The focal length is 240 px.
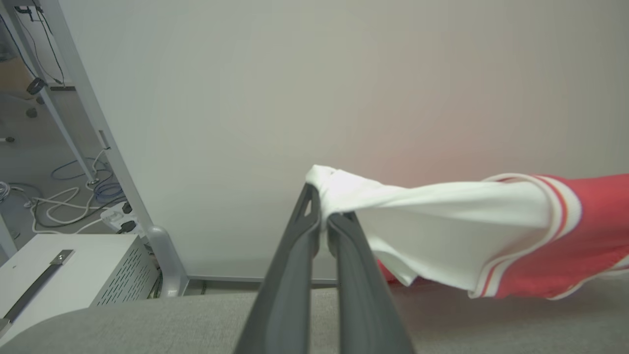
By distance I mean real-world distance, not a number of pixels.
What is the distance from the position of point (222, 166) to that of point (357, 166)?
223mm

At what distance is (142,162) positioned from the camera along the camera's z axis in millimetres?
403

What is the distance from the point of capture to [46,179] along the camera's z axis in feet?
3.438

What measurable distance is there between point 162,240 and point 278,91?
411 mm

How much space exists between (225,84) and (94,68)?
185 millimetres

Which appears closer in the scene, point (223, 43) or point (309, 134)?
point (223, 43)

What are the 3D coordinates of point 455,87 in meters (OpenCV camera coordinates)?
(0.194, -0.110, 0.323)

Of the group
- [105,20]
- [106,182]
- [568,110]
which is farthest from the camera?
[106,182]

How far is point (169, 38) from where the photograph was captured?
297 mm

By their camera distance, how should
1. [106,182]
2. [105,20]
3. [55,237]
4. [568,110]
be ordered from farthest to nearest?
[106,182]
[55,237]
[568,110]
[105,20]

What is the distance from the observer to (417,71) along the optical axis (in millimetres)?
314

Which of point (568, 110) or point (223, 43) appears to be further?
point (568, 110)

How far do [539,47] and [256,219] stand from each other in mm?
504

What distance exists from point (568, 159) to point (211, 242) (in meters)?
0.673

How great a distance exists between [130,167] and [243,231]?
9.04 inches

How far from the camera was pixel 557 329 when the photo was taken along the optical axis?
0.230 metres

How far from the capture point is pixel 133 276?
55.7 cm

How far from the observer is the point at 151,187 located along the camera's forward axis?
431mm

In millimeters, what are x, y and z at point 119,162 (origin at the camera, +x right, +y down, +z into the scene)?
(-331, -10, 403)

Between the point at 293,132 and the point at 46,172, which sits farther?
the point at 46,172

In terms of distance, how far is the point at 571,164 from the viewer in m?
0.385

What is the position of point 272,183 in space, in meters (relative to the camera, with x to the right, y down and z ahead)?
(-0.071, 0.026, 0.417)

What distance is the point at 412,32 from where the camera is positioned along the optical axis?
0.289 meters
